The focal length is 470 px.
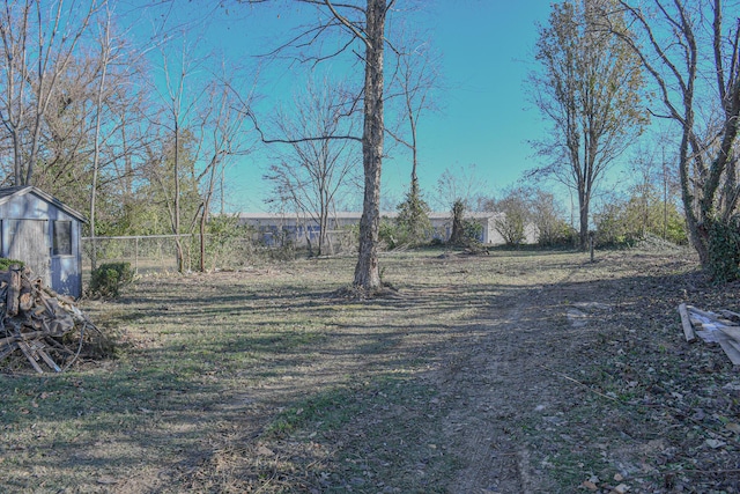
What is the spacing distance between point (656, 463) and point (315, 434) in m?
2.40

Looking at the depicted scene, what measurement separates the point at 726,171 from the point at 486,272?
747 cm

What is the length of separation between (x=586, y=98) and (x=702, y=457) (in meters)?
25.4

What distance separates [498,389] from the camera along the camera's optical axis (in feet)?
15.7

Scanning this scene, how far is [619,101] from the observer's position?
23.8m

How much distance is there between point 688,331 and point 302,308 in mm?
6648

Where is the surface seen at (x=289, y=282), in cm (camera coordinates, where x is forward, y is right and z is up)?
(1422, -242, -108)

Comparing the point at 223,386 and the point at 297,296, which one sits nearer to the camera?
the point at 223,386

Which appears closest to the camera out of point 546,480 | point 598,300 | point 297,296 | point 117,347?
point 546,480

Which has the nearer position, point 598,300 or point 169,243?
point 598,300

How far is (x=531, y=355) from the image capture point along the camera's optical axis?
19.3ft

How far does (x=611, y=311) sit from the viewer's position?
322 inches

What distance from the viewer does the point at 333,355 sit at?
20.2 ft

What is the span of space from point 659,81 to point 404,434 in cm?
1281

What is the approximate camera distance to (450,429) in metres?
3.86

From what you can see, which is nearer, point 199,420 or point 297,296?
point 199,420

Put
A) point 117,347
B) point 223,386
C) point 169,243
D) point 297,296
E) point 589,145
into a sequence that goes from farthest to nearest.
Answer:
1. point 589,145
2. point 169,243
3. point 297,296
4. point 117,347
5. point 223,386

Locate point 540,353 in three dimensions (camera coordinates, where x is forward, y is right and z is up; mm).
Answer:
(5953, 2148, -1340)

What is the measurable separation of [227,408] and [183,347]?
2608 millimetres

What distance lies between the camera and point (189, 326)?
8094mm

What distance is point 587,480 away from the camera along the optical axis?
9.75 ft

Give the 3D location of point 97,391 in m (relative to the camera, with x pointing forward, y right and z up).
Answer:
(4.72, -2.72, -1.44)

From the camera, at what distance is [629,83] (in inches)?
744
